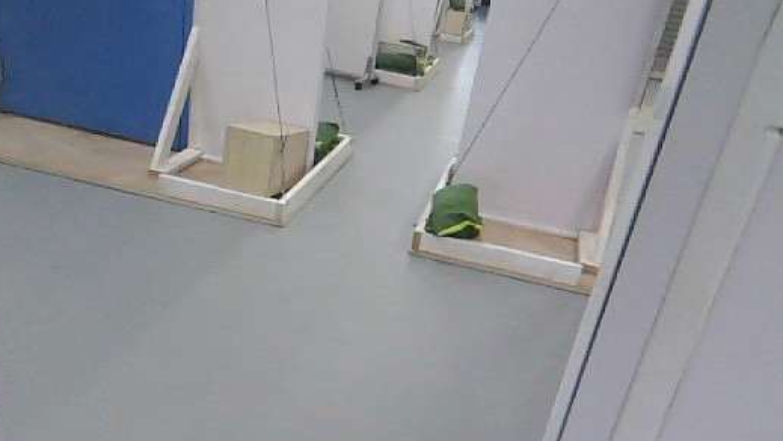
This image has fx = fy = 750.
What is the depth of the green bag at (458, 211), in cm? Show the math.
Physical span ≈ 17.3 cm
Edges: (432, 211), (477, 211)
Apparent span = 477 - 432 = 45 px
Distance from the camera = focal length · physical span / apparent span = 750 · 17.3 / 45 = 288.3 cm
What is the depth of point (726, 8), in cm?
40.9
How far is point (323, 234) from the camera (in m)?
2.920
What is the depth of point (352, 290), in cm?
251.8
